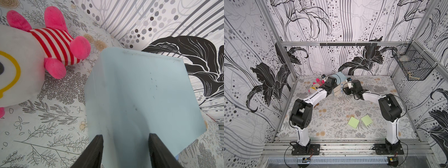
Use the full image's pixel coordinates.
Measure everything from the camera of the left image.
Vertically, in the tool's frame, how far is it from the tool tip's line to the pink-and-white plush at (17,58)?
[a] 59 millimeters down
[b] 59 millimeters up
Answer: [b] 59 millimeters up
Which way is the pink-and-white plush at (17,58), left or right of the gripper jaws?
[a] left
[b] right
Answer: [a] left
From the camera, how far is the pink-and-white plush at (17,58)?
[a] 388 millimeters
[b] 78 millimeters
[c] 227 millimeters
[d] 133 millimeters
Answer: [d] 133 millimeters
